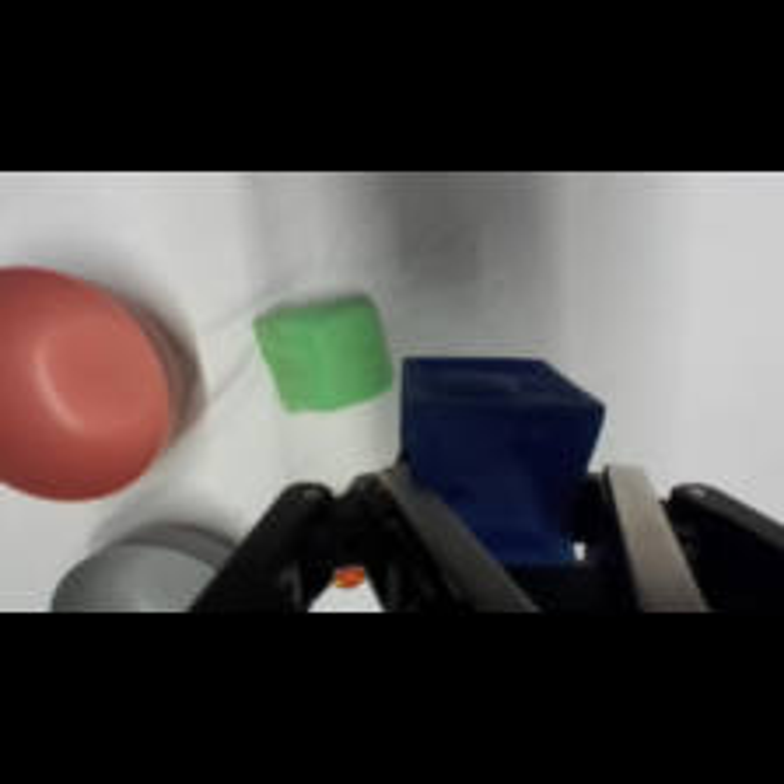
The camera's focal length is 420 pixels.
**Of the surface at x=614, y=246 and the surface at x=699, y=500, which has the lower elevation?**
The surface at x=614, y=246.

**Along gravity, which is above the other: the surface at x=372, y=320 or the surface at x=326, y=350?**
The surface at x=326, y=350.

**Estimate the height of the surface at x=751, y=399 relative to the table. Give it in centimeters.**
0.0 cm.

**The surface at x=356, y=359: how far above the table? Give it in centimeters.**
3.0 cm.

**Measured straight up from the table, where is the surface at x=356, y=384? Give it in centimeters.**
3.2 cm.

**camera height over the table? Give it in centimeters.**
34.3 cm.

